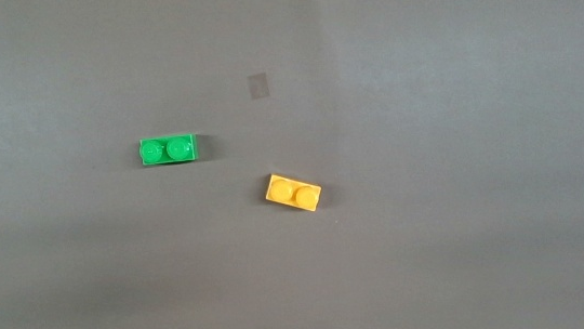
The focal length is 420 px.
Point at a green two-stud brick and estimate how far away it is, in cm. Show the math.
Pixel: (171, 149)
Edge pixels: (139, 152), (196, 146)
Size in the image = √((196 − 139)² + (152 − 146)²) = 57 px
True size ≈ 6.6 cm
Depth = focal length × true size / size in the image = 420 × 6.6 / 57 = 48.6 cm
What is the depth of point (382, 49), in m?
0.52
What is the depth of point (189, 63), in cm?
52.5
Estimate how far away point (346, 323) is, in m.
0.57
